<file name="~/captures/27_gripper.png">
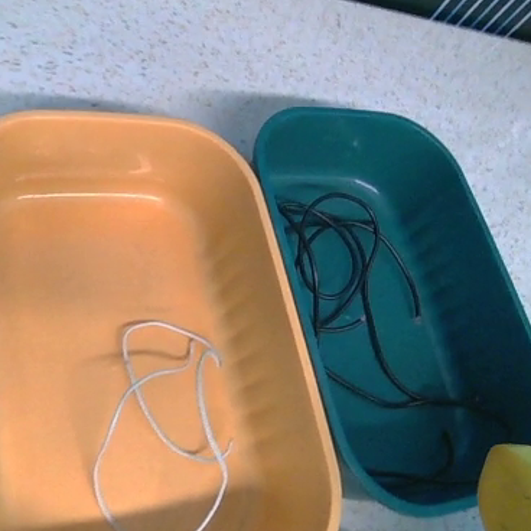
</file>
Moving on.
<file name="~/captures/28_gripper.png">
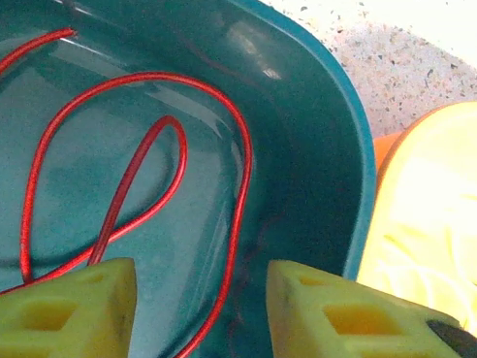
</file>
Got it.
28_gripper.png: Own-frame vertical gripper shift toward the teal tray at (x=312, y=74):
Up.
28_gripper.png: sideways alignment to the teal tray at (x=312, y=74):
1.4 inches right.
